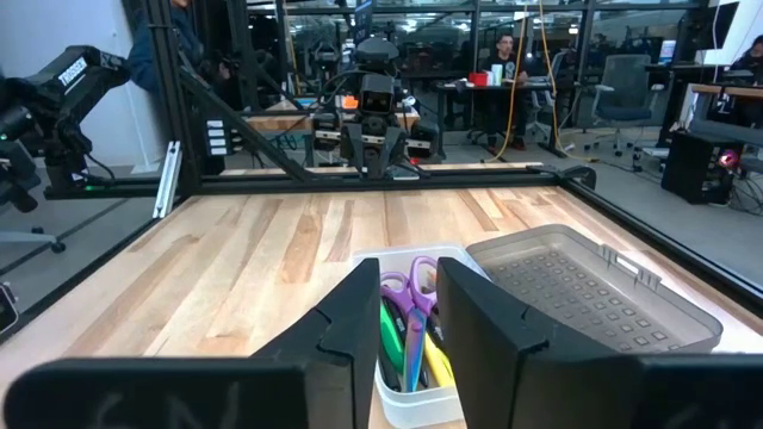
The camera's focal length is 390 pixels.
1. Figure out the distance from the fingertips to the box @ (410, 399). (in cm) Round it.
Roughly 22 centimetres.
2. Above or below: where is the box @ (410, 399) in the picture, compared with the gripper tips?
Below.
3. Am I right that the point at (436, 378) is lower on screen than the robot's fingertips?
Yes.
